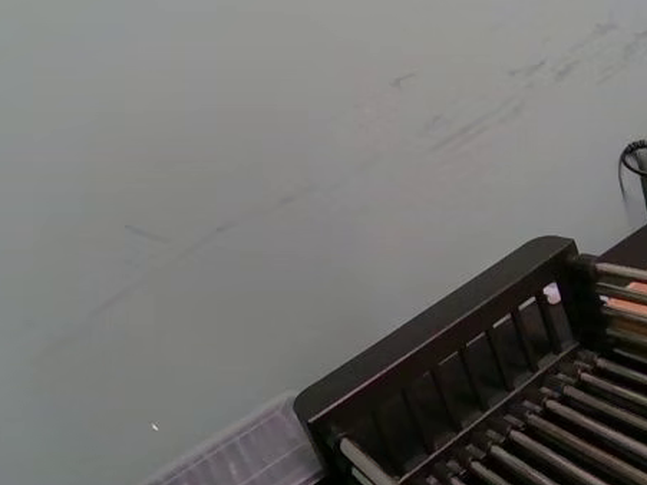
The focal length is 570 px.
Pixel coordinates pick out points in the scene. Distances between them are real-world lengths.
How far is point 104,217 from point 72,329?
0.092 meters

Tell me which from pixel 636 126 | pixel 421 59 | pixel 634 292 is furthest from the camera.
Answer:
pixel 636 126

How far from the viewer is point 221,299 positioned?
47.0 cm

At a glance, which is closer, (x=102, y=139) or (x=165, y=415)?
(x=102, y=139)

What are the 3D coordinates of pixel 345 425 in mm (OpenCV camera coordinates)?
(14, 122, 391)

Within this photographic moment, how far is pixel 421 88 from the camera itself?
0.477 metres

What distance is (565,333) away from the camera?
17.60 inches

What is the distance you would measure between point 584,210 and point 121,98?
471 millimetres

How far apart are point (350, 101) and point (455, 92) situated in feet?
0.336

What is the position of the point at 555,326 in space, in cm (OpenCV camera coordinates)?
(17.8, 6.4, 44.3)

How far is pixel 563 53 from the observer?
0.531 meters

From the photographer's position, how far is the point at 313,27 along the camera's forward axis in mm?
418

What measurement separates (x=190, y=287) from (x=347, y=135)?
177 mm

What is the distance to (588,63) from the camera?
0.549 m

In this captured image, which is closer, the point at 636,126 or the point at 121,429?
the point at 121,429

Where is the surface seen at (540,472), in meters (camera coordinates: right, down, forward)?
(0.136, 0.144, 0.369)

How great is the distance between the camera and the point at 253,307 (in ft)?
1.581

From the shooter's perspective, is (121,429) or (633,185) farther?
(633,185)

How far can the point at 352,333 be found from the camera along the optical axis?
1.726 ft

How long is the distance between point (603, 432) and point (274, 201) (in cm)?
28.0

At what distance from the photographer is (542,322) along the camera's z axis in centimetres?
44.2

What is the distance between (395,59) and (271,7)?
0.114 metres

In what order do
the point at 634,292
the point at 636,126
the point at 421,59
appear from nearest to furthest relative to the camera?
the point at 634,292
the point at 421,59
the point at 636,126
